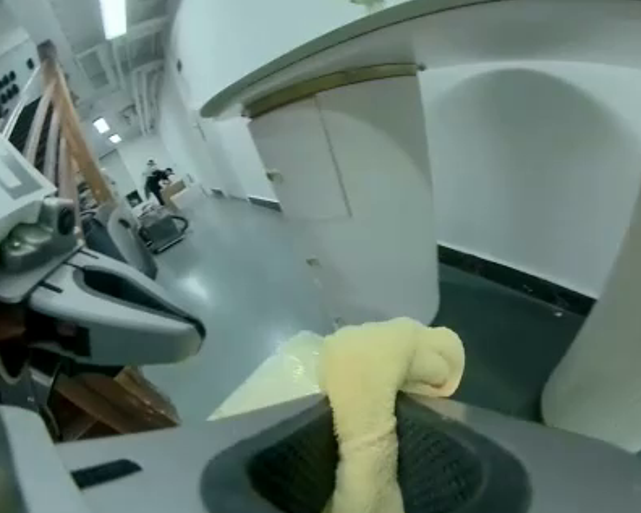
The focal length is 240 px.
1. What distance is the cloth @ (x=368, y=400) from the camera at? I need it in cm.
About 8.4 centimetres
2. What's the distance to the spot at pixel (x=424, y=400) from the camera position? I need it in cm.
About 8.2 centimetres
3. The spot at pixel (x=256, y=240) closer than the spot at pixel (x=183, y=327)?
No
